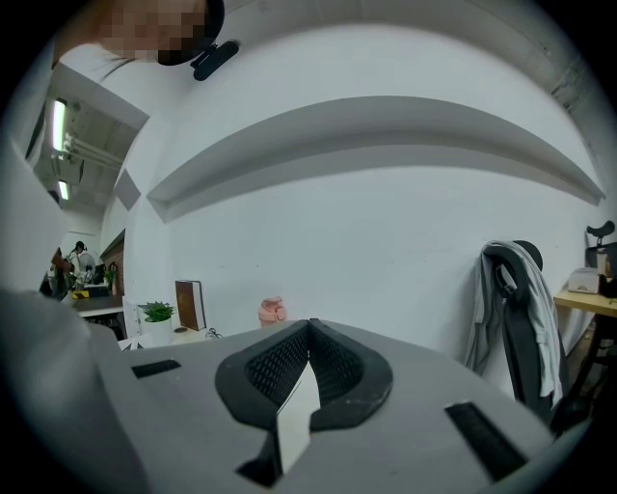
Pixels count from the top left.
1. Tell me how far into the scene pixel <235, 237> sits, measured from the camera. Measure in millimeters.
517 mm
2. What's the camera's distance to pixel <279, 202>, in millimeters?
480 mm
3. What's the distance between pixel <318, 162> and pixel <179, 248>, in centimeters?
78.9 cm
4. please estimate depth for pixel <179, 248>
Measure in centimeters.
61.9 cm
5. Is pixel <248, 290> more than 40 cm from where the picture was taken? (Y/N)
Y
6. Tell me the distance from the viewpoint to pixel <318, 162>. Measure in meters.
0.454 m
